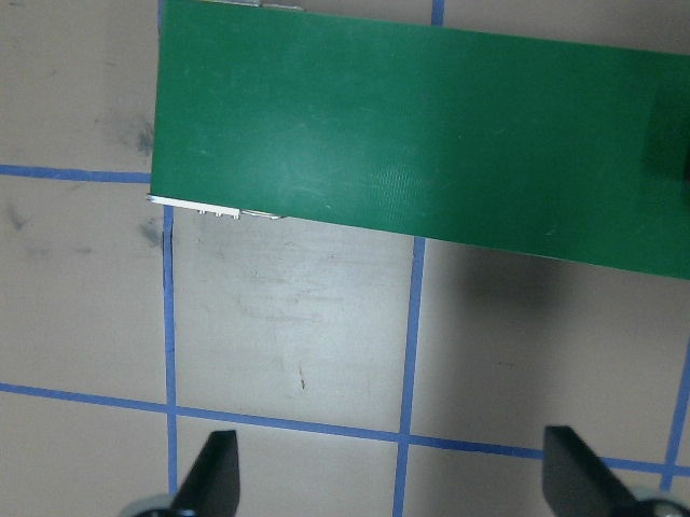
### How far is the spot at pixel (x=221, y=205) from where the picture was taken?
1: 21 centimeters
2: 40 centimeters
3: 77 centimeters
2

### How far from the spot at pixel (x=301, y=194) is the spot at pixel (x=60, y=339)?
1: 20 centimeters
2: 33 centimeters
2

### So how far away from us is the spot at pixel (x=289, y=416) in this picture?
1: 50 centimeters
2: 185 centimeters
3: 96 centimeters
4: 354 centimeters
1

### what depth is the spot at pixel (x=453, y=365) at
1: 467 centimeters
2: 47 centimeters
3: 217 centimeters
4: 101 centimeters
2

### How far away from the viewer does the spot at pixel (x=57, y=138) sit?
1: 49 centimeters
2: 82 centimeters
1

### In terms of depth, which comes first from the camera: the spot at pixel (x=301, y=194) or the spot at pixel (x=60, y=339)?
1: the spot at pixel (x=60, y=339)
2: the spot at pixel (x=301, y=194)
2

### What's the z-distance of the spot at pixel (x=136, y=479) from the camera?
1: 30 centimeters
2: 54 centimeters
2

